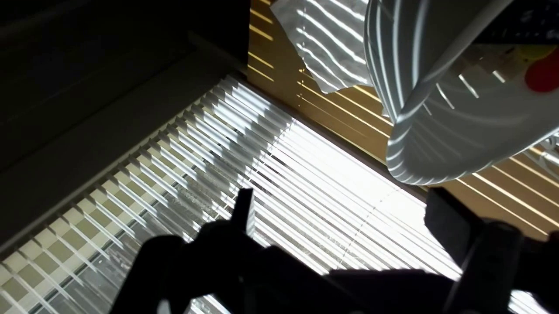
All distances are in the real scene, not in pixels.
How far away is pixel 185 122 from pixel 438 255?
0.520 metres

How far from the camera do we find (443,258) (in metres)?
0.555

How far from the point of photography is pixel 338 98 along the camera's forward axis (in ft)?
1.846

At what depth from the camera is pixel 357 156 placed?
62.1 centimetres

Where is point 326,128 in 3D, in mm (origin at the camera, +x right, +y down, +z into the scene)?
(88, -61, 641)

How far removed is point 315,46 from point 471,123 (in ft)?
0.867

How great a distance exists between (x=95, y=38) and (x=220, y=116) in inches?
13.53

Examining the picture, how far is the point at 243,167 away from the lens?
0.611m

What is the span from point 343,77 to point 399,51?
30.8 cm

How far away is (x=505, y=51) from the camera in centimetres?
30.8

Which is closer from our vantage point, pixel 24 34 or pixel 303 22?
pixel 303 22

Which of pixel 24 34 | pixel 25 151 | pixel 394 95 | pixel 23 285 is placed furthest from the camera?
pixel 24 34

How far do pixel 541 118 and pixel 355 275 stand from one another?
1.084 ft

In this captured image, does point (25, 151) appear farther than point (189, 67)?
No

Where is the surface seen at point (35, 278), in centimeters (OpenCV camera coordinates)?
(-36.0, 17.3, 46.8)

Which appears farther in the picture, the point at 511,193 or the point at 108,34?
the point at 108,34

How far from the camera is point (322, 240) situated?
1.866ft

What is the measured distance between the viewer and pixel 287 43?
543 mm

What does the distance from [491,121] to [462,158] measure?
0.050 m

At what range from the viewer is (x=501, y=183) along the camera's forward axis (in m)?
0.478

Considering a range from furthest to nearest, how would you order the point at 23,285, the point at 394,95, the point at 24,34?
the point at 24,34 > the point at 23,285 > the point at 394,95

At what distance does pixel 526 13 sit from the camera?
27.8cm

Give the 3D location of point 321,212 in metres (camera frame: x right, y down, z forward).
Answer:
(0.073, 0.098, 0.586)
